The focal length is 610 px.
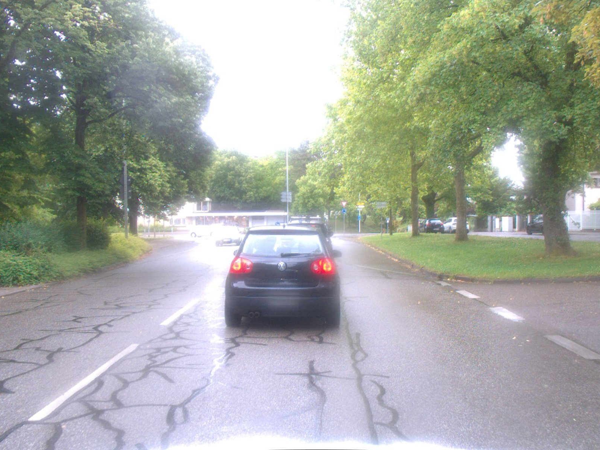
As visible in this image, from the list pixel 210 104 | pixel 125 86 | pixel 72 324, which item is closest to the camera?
pixel 72 324

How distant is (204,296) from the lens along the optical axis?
12938mm

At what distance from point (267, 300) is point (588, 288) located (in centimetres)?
825

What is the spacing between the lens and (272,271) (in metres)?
8.50

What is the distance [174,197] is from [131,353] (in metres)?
47.8

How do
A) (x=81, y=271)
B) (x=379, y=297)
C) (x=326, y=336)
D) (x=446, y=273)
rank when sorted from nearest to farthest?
(x=326, y=336), (x=379, y=297), (x=446, y=273), (x=81, y=271)

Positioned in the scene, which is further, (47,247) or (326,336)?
(47,247)

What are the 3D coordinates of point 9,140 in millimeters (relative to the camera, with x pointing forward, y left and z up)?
(20162, 9546, 2662)

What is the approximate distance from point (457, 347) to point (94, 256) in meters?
17.0

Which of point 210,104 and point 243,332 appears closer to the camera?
point 243,332

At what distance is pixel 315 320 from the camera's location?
8.60 meters

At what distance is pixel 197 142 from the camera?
25.9 metres

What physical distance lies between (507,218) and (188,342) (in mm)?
59220

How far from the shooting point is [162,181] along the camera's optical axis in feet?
151

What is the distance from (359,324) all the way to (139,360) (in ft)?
11.9

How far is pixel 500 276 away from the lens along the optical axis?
16299 millimetres

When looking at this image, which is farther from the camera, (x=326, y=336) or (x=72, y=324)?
(x=72, y=324)

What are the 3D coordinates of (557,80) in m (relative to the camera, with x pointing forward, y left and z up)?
(15.88, -6.83, 3.65)

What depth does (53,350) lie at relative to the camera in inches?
301

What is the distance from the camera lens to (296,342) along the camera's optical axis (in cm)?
798

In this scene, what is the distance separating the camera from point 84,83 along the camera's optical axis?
25.4 m

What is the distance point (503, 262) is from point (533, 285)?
179 inches

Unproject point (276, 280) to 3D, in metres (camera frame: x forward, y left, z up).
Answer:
(8.45, 0.33, -0.74)
